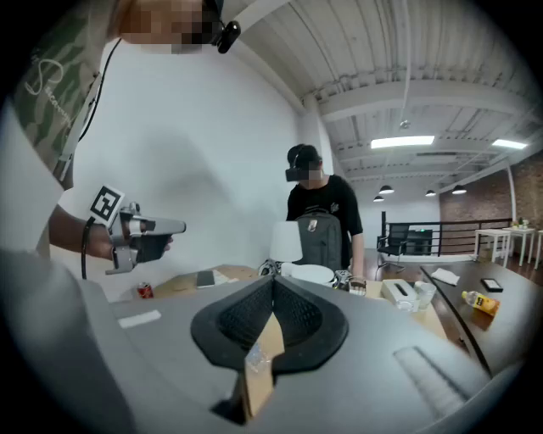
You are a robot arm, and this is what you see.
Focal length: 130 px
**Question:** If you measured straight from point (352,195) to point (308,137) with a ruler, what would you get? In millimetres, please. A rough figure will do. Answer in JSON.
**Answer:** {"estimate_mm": 1132}

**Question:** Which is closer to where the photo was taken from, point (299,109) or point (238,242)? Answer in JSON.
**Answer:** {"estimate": "point (238,242)"}

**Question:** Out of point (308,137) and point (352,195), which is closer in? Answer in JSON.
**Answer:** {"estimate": "point (352,195)"}

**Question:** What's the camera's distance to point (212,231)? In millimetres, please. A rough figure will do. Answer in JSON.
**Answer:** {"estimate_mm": 610}

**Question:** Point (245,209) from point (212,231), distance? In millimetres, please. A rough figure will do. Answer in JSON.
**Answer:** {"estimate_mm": 252}

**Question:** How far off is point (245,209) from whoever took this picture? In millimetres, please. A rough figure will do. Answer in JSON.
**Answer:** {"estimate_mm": 787}

